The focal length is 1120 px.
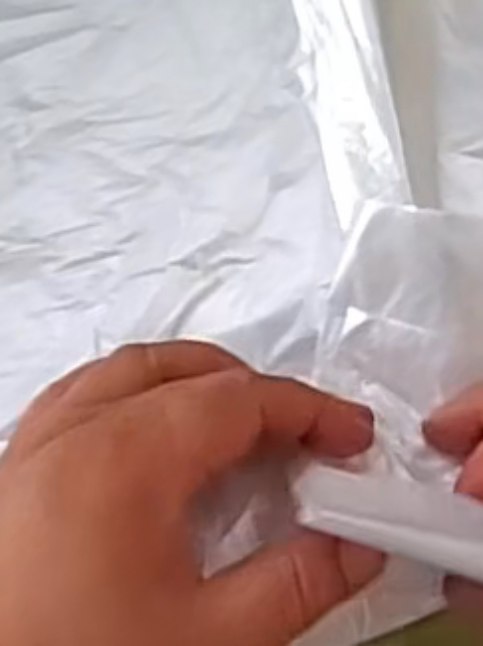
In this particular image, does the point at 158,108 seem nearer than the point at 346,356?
No

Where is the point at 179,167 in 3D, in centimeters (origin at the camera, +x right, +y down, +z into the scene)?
(-2.3, -5.7, 41.2)

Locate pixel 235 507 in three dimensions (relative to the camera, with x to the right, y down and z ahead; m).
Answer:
(-0.001, 0.057, 0.366)

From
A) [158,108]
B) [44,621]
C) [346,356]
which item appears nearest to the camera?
[44,621]

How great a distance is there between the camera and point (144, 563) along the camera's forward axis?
11.67 inches

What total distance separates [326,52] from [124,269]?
0.359ft

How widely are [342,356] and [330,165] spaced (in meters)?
0.072

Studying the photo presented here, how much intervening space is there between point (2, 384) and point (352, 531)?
0.496ft

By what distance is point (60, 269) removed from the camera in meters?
0.405

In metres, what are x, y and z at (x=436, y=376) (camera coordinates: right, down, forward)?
(0.064, 0.017, 0.369)

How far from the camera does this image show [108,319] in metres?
0.397

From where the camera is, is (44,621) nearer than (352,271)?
Yes

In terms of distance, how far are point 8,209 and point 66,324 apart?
0.163 feet

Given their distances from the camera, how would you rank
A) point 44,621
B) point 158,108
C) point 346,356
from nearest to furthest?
1. point 44,621
2. point 346,356
3. point 158,108

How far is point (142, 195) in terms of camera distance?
410 millimetres

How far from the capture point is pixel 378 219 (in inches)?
14.83

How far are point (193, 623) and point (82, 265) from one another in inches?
5.94

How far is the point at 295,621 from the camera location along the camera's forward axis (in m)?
0.305

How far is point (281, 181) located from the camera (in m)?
0.404

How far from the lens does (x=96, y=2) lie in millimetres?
438

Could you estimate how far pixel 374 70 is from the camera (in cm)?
39.9

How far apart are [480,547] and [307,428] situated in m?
0.062
